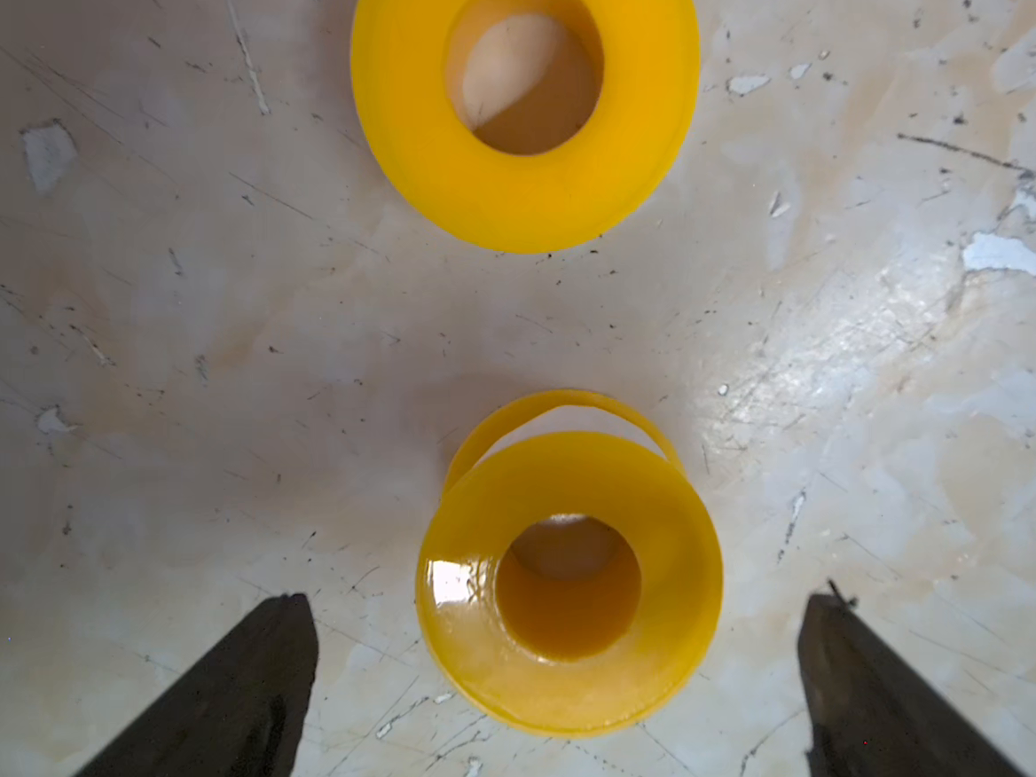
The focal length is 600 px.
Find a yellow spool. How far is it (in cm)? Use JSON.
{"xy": [568, 656], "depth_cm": 11.1}
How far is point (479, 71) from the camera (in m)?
0.119
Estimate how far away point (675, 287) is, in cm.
12.6
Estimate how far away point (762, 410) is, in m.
0.130
